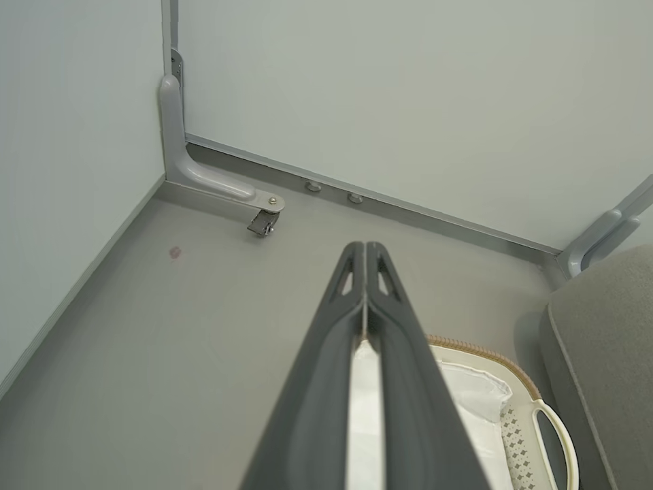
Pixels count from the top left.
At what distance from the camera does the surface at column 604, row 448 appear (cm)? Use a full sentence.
The surface at column 604, row 448 is at a depth of 42.0 cm.
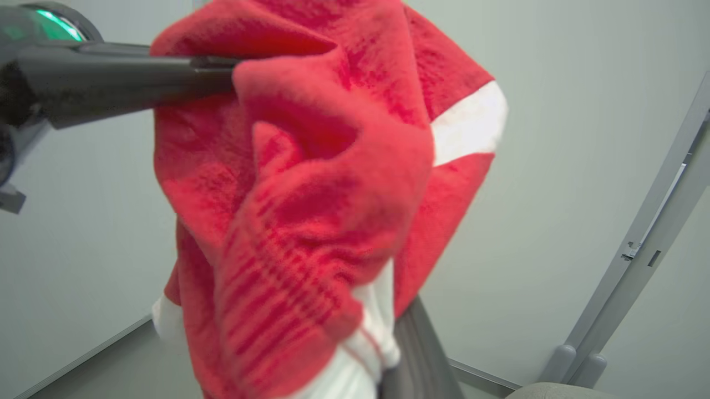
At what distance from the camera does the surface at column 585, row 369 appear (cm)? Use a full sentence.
The surface at column 585, row 369 is at a depth of 57.4 cm.
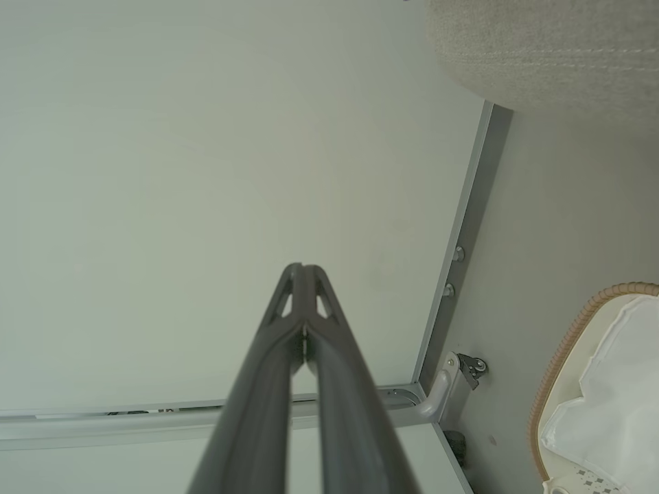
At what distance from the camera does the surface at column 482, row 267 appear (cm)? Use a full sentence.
The surface at column 482, row 267 is at a depth of 79.2 cm.
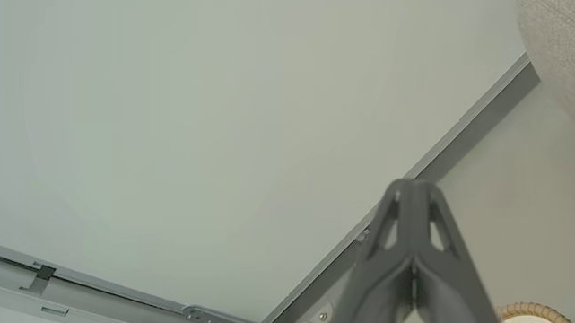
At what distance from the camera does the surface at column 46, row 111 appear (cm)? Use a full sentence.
The surface at column 46, row 111 is at a depth of 70.0 cm.
